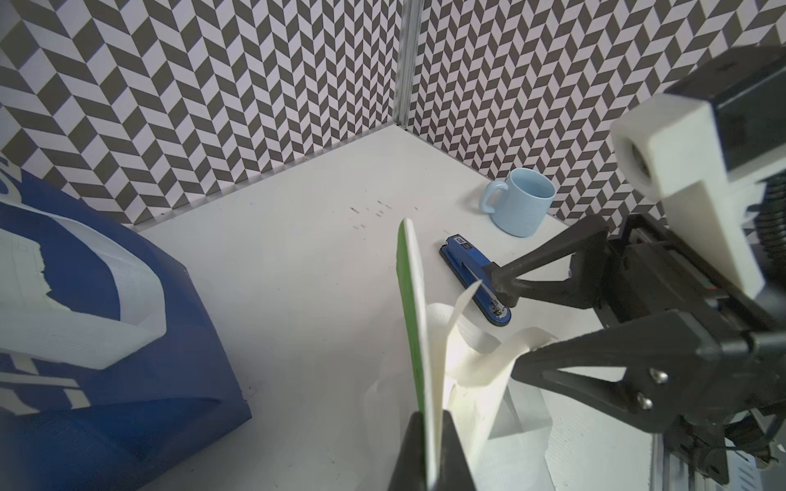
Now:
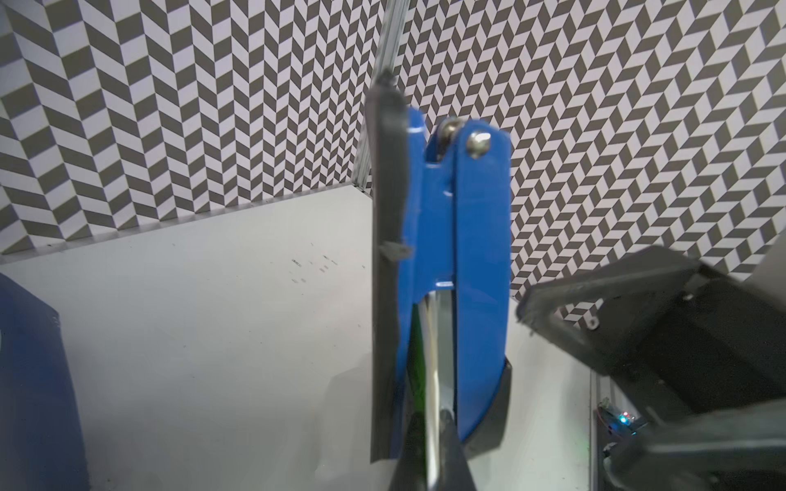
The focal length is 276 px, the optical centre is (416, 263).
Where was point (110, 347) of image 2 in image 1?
[226, 291]
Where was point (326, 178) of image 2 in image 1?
[368, 121]
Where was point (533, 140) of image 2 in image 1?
[607, 33]
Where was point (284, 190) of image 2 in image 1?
[331, 140]
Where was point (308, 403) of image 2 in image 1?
[383, 332]
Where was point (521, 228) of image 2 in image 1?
[586, 148]
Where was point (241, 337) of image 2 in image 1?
[319, 279]
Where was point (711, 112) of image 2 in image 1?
out of view
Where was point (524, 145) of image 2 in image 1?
[594, 41]
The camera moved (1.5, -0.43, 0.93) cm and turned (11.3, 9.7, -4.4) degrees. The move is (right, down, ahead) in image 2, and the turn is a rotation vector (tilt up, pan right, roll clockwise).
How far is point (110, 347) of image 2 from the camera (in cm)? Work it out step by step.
Match in image 1: (226, 291)
Lens distortion: small
Corrected for the turn = (226, 291) rotated by (-11.3, -9.7, 4.4) degrees = (133, 337)
Disparity in x = 133 - 110 = 23 px
Pixels from centre = 133 - 416 = -283 px
Depth = (focal length · move right - pixels from centre · move ahead) / disparity = (276 · 1.5 - (-283) · 0.93) / 23 = (414 - (-263.19)) / 23 = 677.19 / 23 = 29.4 cm
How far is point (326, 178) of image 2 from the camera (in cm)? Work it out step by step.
Match in image 1: (368, 121)
Lens distortion: small
Corrected for the turn = (368, 121) rotated by (-11.3, -9.7, 4.4) degrees = (333, 175)
Disparity in x = 333 - 326 = 7 px, too small to triangulate
Estimated depth ≈ 69.3 cm
